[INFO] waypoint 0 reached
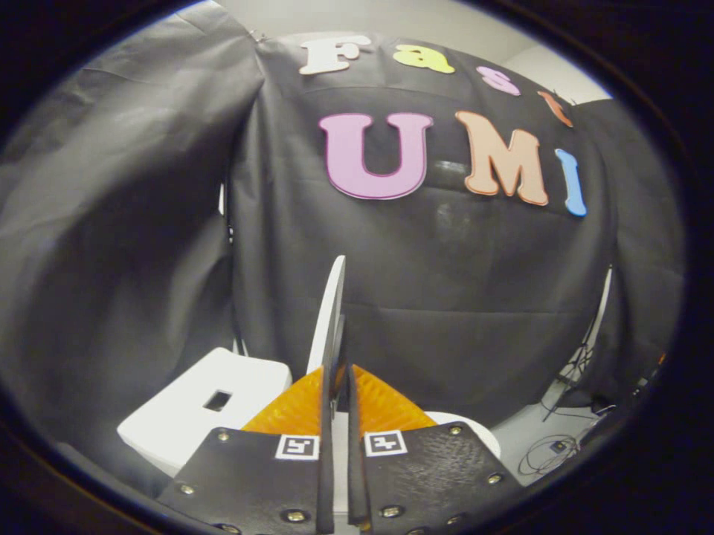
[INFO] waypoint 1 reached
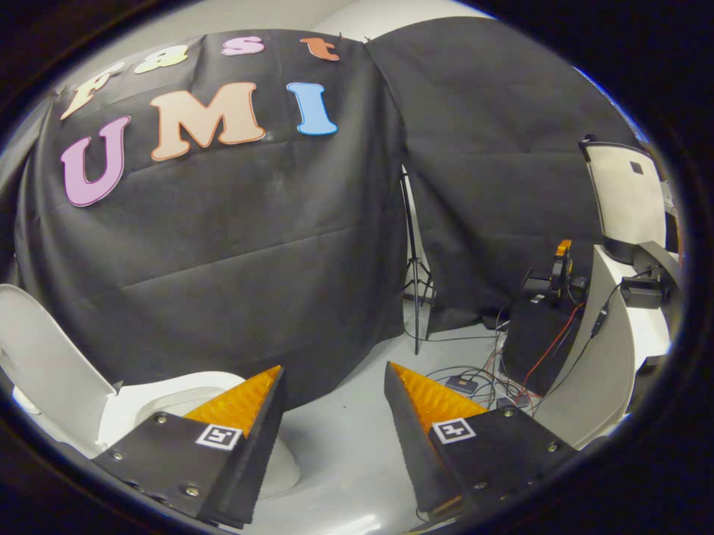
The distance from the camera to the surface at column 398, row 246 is 1.087 m.
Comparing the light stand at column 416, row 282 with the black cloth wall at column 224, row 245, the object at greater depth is the light stand.
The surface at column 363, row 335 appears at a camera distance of 1.017 m.
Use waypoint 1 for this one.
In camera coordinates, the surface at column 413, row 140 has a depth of 0.938 m.
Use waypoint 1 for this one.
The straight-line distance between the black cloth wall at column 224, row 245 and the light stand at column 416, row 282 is 0.897 m.
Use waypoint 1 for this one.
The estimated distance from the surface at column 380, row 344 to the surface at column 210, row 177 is 1.119 m.
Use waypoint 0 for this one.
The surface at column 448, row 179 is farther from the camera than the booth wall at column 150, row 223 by 0.317 m.
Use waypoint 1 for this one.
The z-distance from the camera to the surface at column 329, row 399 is 0.829 m.
